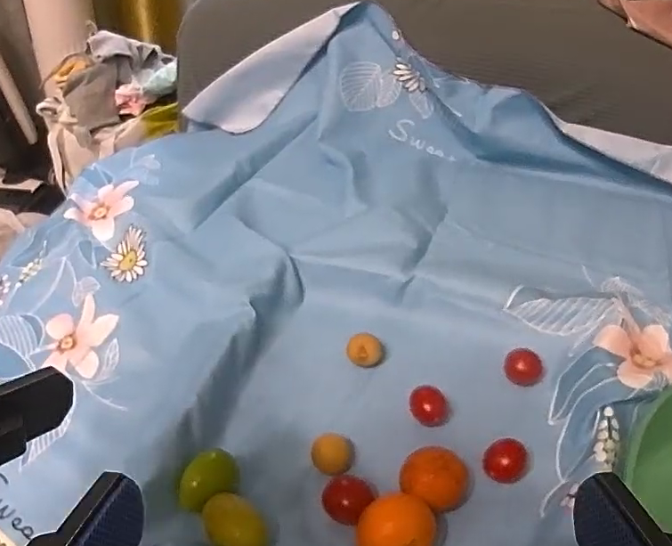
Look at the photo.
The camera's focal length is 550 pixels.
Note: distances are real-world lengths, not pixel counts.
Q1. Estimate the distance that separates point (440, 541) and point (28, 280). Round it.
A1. 46 cm.

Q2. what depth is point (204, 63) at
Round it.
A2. 75 cm.

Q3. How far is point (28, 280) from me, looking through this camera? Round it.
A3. 51 cm.

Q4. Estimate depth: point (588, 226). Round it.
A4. 54 cm.

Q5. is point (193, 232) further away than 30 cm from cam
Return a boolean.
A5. True

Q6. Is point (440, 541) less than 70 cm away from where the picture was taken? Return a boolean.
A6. True

